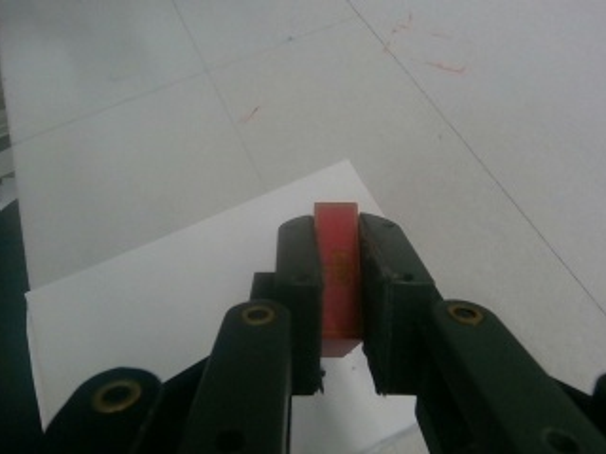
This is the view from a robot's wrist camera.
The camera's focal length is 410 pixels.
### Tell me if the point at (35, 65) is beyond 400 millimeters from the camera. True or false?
false

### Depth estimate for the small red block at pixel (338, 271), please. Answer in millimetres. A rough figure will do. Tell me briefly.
Roughly 97 millimeters from the viewpoint.

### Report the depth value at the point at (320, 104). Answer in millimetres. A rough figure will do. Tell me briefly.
204 millimeters from the camera.

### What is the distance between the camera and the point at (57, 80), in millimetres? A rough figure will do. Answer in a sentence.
I'd say 222 millimeters.

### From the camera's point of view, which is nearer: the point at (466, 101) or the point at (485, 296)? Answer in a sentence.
The closer one is the point at (485, 296).

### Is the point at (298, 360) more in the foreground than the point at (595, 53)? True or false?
true

